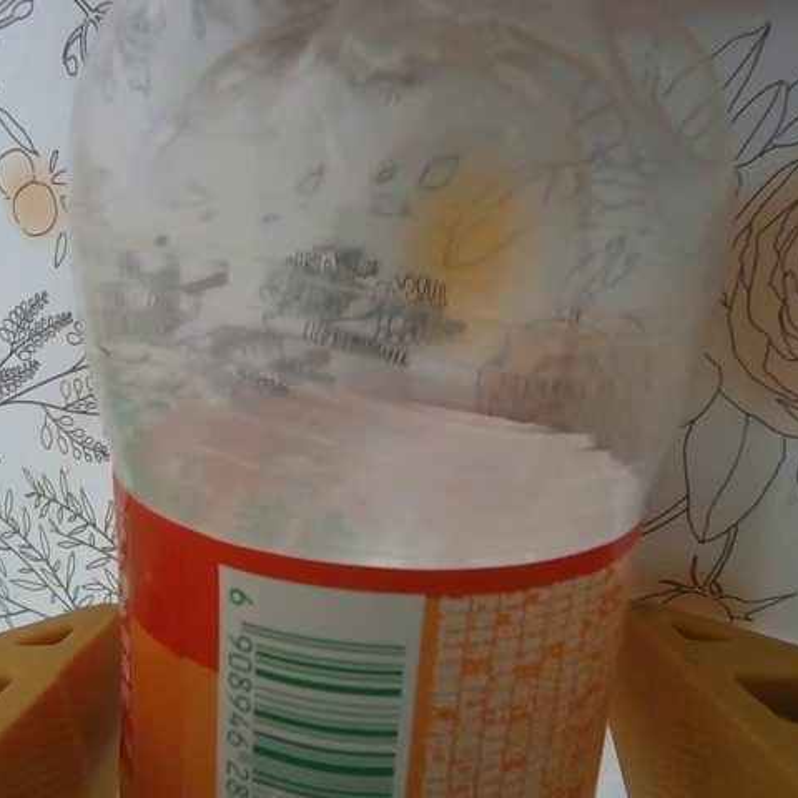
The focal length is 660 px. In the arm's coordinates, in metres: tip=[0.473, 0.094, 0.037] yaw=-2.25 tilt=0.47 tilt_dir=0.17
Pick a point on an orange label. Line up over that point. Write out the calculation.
Orange label: pixel (286, 674)
Going straight down, the gripper lands at: (371, 636)
Error right in the image: about 0.003 m
Error up in the image: about 0.013 m, after correcting for the viewing angle (in raw pixels, the point is below the landing spot)
Image right, in the arm's axes = (cos(yaw), sin(yaw)) = (cos(-2.25), sin(-2.25)) = (-0.628, -0.778)
Image up, in the arm's axes = (-sin(yaw), cos(yaw)) = (0.778, -0.628)
Move = error right * image right + error up * image up = 0.003 * (-0.628, -0.778) + 0.013 * (0.778, -0.628) = (0.008, -0.010) m
Target = tip + move = (0.473, 0.094) + (0.008, -0.010) = (0.481, 0.084) m
Length of the move = sqrt(0.008^2 + (-0.010)^2) = 0.013 m
Lined up to begin with (within 0.02 m)? 0.013 < 0.02, so yes
